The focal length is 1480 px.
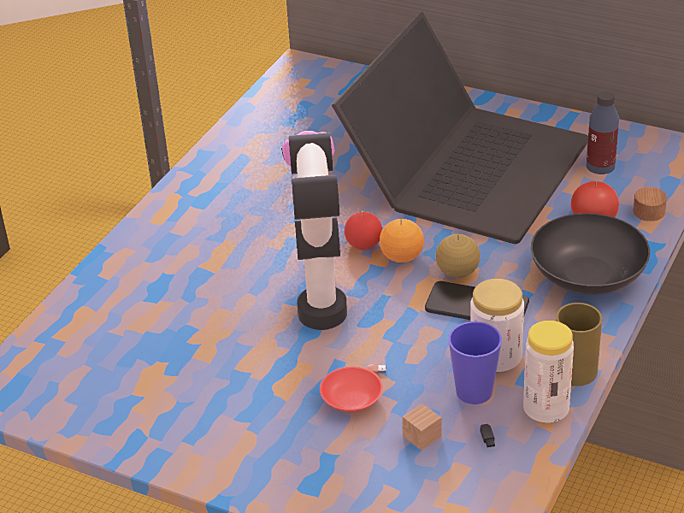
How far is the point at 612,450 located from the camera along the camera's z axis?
11.028 ft

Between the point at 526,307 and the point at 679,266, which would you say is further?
the point at 679,266

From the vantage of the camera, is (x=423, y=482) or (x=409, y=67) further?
(x=409, y=67)

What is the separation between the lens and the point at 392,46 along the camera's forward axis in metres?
2.671

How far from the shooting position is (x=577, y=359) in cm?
220.1

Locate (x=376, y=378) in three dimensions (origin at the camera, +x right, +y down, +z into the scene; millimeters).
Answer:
(53, 185, 2240)

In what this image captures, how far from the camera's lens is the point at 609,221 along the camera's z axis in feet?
8.130

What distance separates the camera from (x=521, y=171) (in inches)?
104.72

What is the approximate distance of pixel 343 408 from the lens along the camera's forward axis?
2.190 m

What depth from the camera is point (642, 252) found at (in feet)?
7.951

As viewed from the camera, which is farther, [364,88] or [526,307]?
[364,88]

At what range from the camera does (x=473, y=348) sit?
7.292 ft

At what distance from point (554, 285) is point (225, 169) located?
67.3 cm

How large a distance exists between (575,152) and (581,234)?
0.259 metres

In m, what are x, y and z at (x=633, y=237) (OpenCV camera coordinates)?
(0.485, -0.032, 2.451)

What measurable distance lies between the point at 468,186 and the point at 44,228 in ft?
6.000

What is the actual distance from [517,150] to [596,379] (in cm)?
60.6
